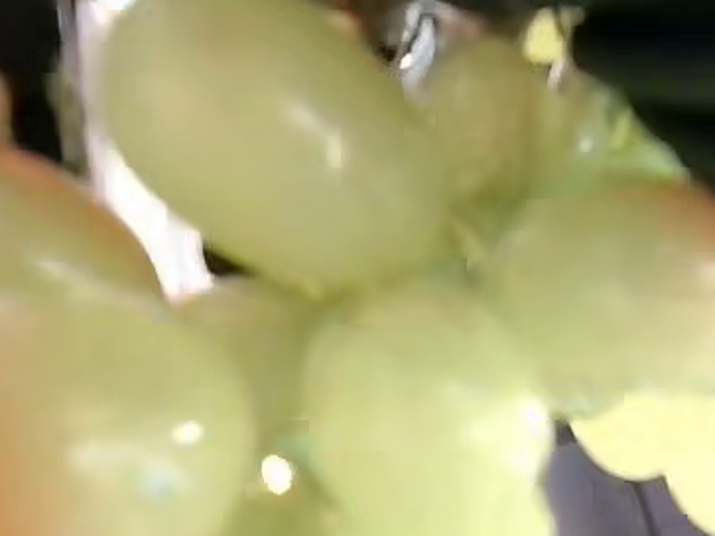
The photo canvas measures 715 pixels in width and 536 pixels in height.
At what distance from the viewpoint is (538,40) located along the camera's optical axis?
0.295 ft

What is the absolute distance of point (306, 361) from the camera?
69 mm

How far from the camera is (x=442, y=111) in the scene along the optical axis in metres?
0.080

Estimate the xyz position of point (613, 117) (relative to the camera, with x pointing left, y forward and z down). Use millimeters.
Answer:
(-32, 76, -18)

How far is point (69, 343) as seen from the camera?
0.061 m

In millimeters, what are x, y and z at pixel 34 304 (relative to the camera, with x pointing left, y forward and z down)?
(31, 64, 4)

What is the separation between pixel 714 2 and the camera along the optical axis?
0.048 meters

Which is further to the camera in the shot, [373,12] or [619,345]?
[373,12]

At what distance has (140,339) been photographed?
0.218 ft

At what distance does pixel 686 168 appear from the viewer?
6.1 centimetres

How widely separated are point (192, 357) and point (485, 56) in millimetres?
52

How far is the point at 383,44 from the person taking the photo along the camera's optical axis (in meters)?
0.083

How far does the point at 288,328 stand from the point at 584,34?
4.4 cm

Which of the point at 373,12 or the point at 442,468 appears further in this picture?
the point at 373,12

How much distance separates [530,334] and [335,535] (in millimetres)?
29

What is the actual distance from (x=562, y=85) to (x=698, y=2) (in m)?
0.031
